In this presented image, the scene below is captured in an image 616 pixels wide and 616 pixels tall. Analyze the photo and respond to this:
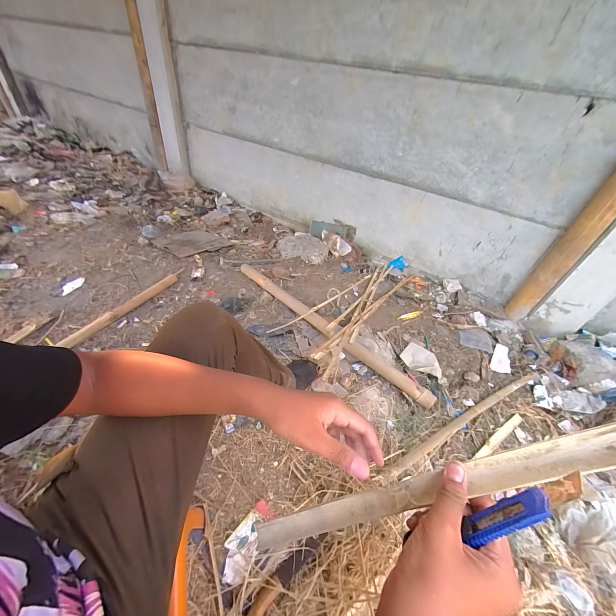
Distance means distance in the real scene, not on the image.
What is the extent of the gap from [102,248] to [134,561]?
1.34m

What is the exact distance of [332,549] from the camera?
0.56 meters

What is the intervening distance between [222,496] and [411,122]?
1.46 meters

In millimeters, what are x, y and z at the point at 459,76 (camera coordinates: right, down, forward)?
(542, -826, 944)

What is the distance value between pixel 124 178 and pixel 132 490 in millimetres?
2147

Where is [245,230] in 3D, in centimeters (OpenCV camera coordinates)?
(-39.6, -48.7, 166.7)

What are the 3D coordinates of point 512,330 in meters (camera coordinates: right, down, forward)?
(0.903, 0.098, 1.170)

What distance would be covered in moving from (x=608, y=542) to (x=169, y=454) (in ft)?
3.18

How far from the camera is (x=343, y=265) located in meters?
1.42

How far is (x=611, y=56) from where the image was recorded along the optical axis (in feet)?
2.46

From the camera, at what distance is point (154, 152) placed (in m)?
1.98

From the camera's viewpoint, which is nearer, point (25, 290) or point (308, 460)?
point (308, 460)

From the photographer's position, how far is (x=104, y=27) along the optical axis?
60.13 inches

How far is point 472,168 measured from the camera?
107.5 cm

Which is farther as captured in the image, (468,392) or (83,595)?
(468,392)

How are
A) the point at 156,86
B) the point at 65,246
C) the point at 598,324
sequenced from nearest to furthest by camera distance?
the point at 598,324 < the point at 65,246 < the point at 156,86

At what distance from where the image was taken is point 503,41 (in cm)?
82.9

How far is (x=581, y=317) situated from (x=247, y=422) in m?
1.36

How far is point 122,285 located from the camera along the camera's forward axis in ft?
3.60

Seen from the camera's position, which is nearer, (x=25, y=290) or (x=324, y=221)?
(x=25, y=290)

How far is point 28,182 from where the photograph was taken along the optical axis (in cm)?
148.2

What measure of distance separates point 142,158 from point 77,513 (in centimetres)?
253.2

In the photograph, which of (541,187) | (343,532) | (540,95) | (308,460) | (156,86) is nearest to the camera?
(343,532)
